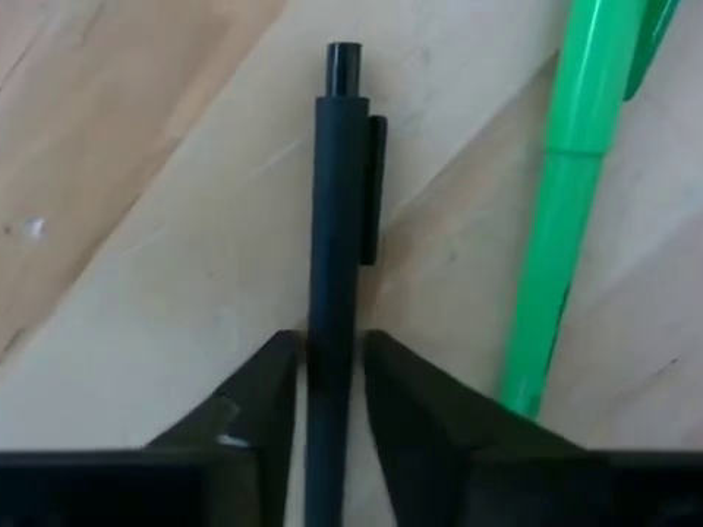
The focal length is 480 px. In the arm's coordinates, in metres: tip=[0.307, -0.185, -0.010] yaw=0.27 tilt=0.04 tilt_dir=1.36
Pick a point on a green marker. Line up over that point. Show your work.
Green marker: pixel (568, 207)
Where the gripper would land: (330, 350)
Error right in the image ~ 0.042 m
Error up in the image ~ 0.035 m
Image right, in the arm's axes = (cos(yaw), sin(yaw)) = (cos(0.27), sin(0.27)) = (0.964, 0.267)
Image up, in the arm's axes = (-sin(yaw), cos(yaw)) = (-0.267, 0.964)
Move = error right * image right + error up * image up = 0.042 * (0.964, 0.267) + 0.035 * (-0.267, 0.964) = (0.031, 0.045) m
Target = tip + move = (0.307, -0.185) + (0.031, 0.045) = (0.338, -0.140) m
Length of the move = sqrt(0.031**2 + 0.045**2) = 0.055 m
Lined up to begin with (within 0.02 m)? 0.055 >= 0.02, so no
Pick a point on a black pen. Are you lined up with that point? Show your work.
Black pen: pixel (340, 220)
Where the gripper would land: (330, 350)
Error right in the image ~ 0.000 m
Error up in the image ~ 0.033 m
Image right, in the arm's axes = (cos(yaw), sin(yaw)) = (cos(0.27), sin(0.27)) = (0.964, 0.267)
Image up, in the arm's axes = (-sin(yaw), cos(yaw)) = (-0.267, 0.964)
Move = error right * image right + error up * image up = 0.000 * (0.964, 0.267) + 0.033 * (-0.267, 0.964) = (-0.009, 0.032) m
Target = tip + move = (0.307, -0.185) + (-0.009, 0.032) = (0.298, -0.153) m
Length of the move = sqrt((-0.009)**2 + 0.032**2) = 0.033 m
Lined up (within 0.02 m)? 0.033 >= 0.02, so no
